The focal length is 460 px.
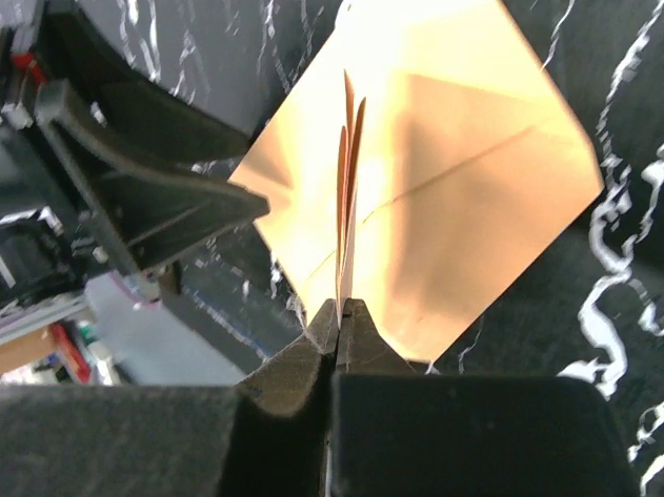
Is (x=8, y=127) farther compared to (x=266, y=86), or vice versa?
(x=266, y=86)

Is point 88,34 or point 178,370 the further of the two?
point 178,370

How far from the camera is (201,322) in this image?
1.592ft

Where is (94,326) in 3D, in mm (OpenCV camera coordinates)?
(-430, 142, 858)

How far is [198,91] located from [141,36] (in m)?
0.076

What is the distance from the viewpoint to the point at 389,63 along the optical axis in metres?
0.206

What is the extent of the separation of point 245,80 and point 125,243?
12.5cm

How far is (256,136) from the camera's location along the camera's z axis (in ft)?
0.989

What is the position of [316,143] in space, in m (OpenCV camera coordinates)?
(-0.008, -0.060, 0.263)

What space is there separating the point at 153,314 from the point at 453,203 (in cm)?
48.8

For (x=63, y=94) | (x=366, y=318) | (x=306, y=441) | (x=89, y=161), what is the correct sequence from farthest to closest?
(x=89, y=161)
(x=63, y=94)
(x=366, y=318)
(x=306, y=441)

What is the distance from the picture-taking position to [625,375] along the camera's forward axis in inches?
7.18

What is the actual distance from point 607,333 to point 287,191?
199 mm

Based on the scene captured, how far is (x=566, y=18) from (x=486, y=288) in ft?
0.387

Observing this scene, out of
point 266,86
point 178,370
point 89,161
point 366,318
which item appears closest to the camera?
point 366,318

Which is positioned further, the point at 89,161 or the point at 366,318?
the point at 89,161

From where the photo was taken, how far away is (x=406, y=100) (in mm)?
207

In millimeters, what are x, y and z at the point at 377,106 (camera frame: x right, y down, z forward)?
(22, -68, 220)

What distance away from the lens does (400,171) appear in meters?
0.225

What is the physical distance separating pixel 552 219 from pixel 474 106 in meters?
0.057

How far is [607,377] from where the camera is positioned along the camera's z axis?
0.188m

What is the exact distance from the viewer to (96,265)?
1.601ft

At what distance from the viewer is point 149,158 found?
0.725ft
